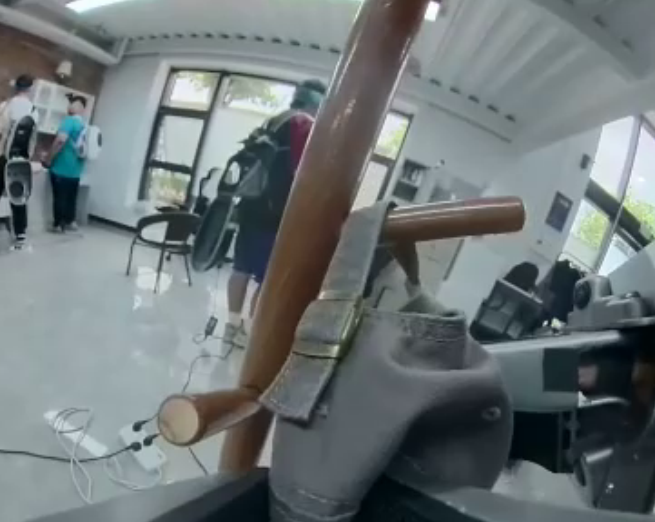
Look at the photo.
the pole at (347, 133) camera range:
0.14 m
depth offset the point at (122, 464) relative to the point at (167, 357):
-0.69 m
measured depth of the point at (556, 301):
2.81 m
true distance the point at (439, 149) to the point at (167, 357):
3.30 m
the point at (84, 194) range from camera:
3.07 m
